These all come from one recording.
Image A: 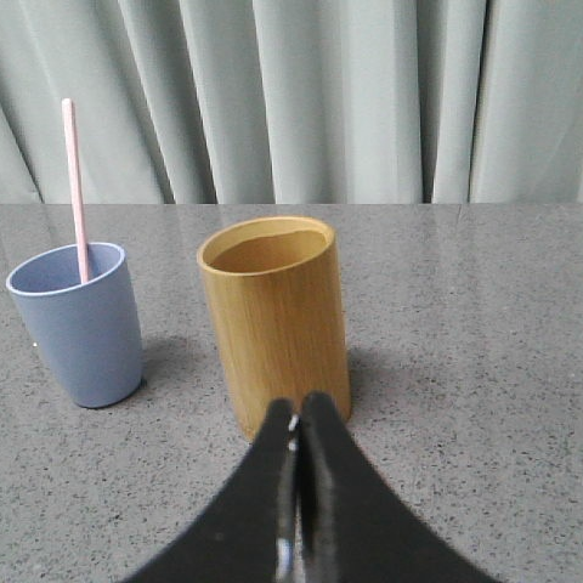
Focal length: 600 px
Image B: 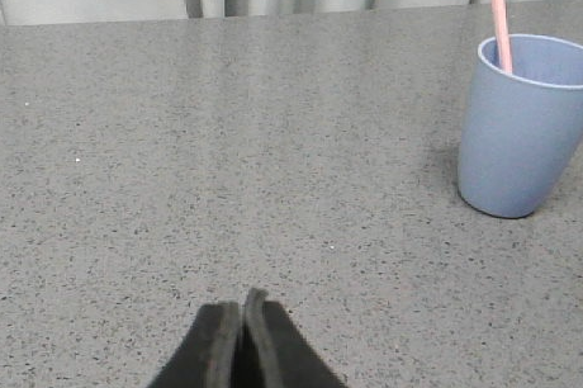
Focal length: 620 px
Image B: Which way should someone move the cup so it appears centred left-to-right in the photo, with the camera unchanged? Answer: left
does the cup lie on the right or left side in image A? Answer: left
